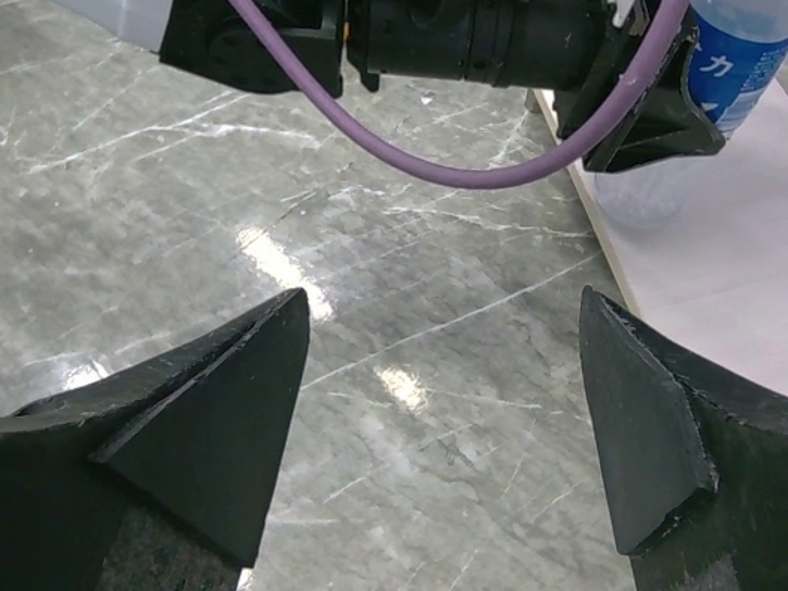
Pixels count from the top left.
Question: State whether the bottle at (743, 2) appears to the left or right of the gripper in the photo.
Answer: right

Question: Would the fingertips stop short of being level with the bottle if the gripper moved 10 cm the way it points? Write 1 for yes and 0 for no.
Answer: 1

